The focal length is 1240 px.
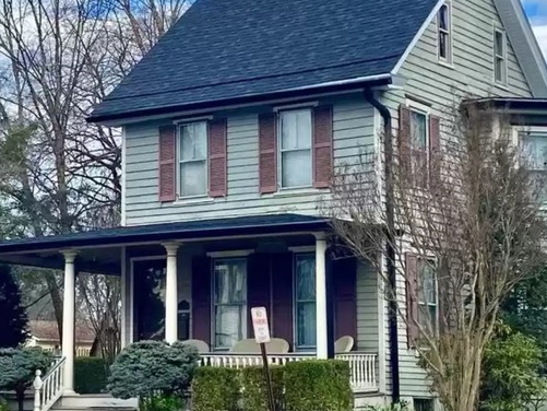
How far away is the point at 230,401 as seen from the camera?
20073 millimetres

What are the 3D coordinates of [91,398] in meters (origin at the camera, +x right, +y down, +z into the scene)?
(-3.31, 3.50, 22.58)

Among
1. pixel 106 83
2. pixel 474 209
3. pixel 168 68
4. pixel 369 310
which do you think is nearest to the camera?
pixel 474 209

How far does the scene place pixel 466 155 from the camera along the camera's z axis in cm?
1912

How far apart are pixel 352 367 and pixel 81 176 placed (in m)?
18.2

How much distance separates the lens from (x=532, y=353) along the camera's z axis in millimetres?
20218

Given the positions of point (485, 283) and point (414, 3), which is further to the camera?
point (414, 3)

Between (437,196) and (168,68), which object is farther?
(168,68)

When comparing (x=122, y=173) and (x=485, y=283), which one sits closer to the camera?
(x=485, y=283)

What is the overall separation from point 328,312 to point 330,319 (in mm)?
322

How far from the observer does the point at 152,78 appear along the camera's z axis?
26.1m

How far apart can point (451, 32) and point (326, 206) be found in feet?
17.7

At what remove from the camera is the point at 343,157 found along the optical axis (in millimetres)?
22453

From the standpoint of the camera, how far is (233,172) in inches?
942

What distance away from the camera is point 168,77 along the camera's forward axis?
2583cm

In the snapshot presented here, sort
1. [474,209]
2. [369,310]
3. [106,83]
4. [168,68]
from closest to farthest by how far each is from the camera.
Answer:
[474,209] < [369,310] < [168,68] < [106,83]

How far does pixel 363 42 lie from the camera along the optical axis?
23.5m

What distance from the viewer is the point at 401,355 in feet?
72.4

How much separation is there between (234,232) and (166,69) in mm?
6399

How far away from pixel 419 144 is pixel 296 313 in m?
3.96

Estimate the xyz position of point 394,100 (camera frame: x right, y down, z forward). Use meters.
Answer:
(2.20, -1.91, 22.45)

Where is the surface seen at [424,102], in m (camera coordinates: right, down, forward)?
(2.85, -1.95, 23.39)

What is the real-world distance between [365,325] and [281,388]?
288cm
